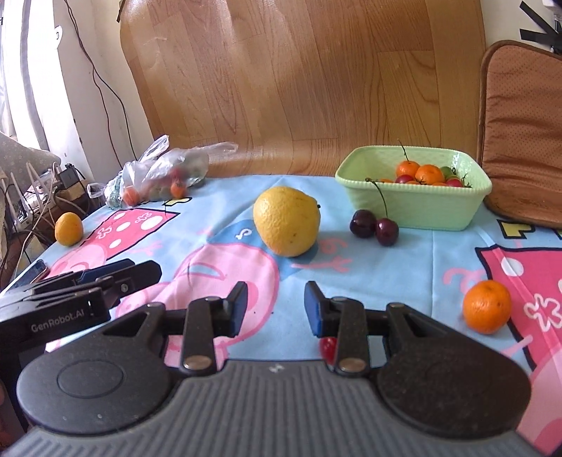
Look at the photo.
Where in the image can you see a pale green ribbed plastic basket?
(415, 211)
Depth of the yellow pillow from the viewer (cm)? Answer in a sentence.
I can't find the yellow pillow in this picture.
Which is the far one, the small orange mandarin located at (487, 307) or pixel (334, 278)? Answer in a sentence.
Pixel (334, 278) is more distant.
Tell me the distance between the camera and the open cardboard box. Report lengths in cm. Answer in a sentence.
This photo doesn't show any open cardboard box.
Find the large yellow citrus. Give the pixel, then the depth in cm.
(286, 220), 21.6 cm
